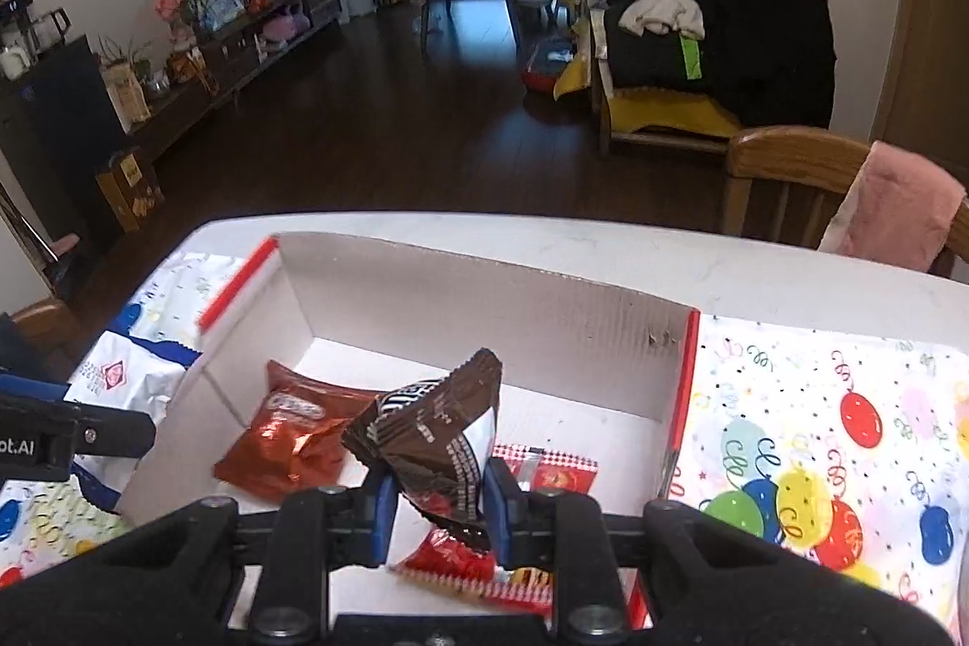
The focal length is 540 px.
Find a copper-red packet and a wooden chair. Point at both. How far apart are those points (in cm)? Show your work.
Copper-red packet: at (289, 440), depth ≈ 31.6 cm
Wooden chair: at (804, 179), depth ≈ 55.6 cm
Difference in the image plane ≈ 63.0 cm
Depth difference = 55.6 − 31.6 = 24.0 cm
Total distance = √(difference in the image plane² + depth difference²) = √(63.0² + 24.0²) = 67.4 cm
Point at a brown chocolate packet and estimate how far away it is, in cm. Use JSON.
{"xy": [439, 429], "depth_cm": 12.4}
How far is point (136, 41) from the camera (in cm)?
222.9
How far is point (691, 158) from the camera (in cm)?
178.2
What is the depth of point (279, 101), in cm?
275.9
